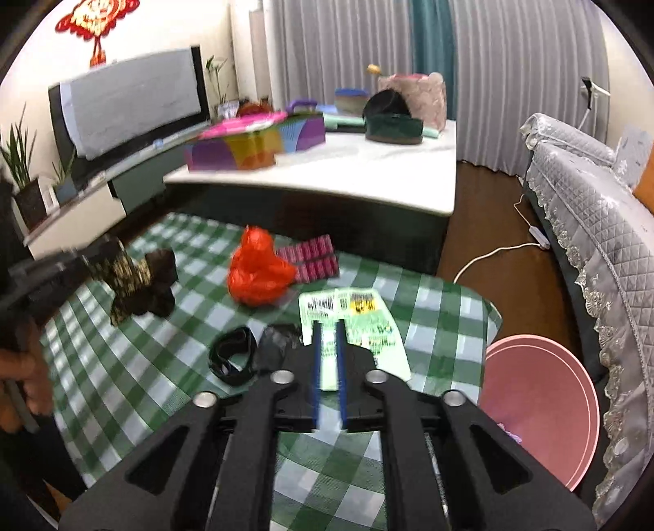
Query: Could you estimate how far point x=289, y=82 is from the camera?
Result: 184.0 cm
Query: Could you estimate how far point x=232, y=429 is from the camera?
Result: 6.2 cm
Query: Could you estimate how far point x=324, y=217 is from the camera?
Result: 33.5 cm
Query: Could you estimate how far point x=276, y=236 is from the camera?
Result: 40.4 cm
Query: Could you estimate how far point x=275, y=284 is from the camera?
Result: 27.8 cm
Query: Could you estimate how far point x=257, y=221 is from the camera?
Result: 40.6 cm
